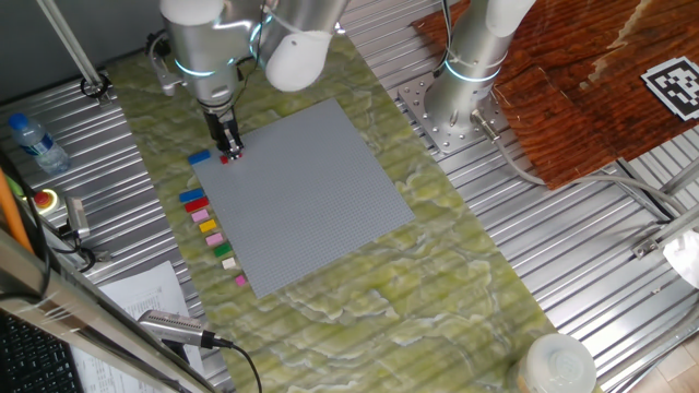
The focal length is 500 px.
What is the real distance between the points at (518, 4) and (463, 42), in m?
0.134
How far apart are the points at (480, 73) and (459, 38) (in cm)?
9.1
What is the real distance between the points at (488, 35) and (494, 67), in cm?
10.3
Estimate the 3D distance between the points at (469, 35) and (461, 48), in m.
0.039
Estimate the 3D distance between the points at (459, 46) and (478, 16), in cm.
9.2
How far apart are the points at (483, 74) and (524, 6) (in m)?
0.176
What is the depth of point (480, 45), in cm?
99.6
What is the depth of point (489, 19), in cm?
92.7
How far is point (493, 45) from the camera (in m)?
0.993
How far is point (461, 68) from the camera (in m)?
1.066
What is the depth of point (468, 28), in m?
0.988
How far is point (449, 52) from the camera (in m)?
1.076
